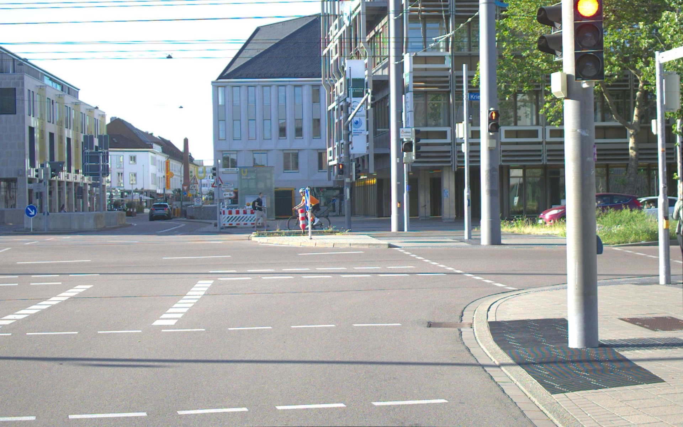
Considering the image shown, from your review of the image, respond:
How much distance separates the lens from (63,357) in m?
11.0

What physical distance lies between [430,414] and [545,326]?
528cm

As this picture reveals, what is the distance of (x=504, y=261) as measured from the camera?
24420 millimetres

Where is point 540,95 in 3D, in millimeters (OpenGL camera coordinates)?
(11172, 6274, -67578)

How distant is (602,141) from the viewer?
2616 inches

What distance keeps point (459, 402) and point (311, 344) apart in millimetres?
3296

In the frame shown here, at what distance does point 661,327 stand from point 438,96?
54.2 metres

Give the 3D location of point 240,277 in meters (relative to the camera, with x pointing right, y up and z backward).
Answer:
(-1.71, -1.16, -21.11)

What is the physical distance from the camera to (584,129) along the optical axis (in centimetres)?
6744

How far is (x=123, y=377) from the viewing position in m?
9.79

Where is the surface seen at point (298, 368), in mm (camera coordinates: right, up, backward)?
(-347, -1340, -10333)

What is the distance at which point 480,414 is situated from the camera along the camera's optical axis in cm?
830

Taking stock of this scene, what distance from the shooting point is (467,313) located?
1496 centimetres

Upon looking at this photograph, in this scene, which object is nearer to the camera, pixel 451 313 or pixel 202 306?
pixel 451 313

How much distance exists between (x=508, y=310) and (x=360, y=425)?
24.6ft

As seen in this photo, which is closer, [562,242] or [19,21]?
[562,242]

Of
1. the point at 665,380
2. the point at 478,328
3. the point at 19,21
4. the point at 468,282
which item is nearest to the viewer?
the point at 665,380

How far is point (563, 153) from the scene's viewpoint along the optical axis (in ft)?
221

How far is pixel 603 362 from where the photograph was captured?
1060cm

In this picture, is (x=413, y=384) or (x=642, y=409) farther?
(x=413, y=384)

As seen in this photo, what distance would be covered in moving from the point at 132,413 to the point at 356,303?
7983 mm

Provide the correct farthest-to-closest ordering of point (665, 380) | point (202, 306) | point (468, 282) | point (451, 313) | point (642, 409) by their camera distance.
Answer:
point (468, 282)
point (202, 306)
point (451, 313)
point (665, 380)
point (642, 409)

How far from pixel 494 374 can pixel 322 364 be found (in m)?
1.49
